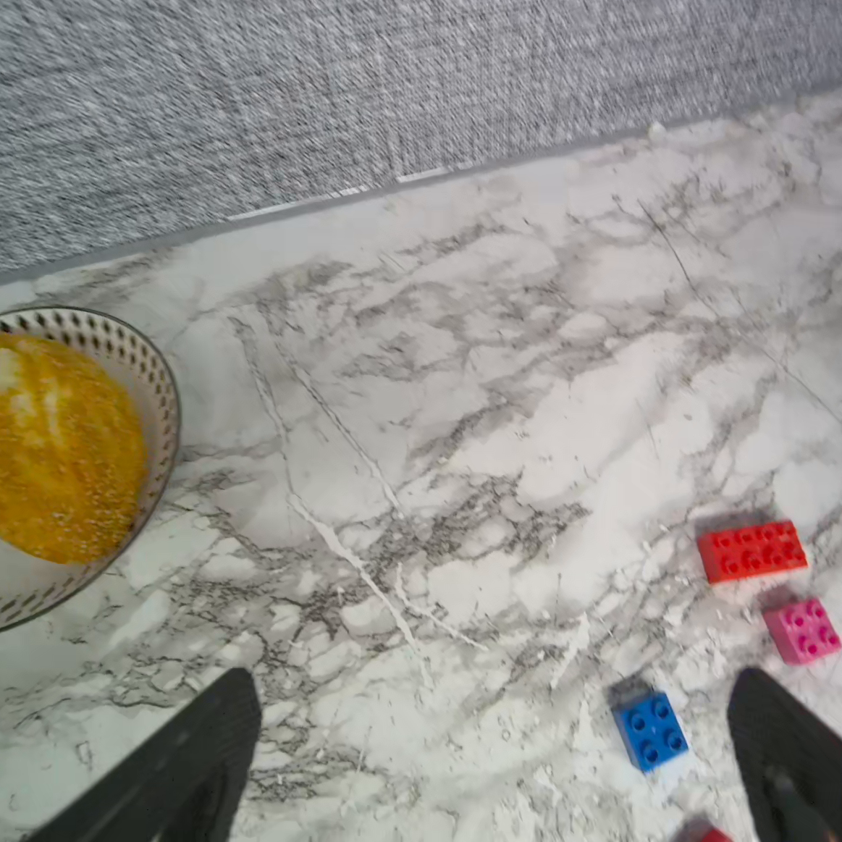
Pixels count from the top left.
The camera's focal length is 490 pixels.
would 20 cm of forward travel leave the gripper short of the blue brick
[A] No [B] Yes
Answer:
A
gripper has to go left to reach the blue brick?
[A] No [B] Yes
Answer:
A
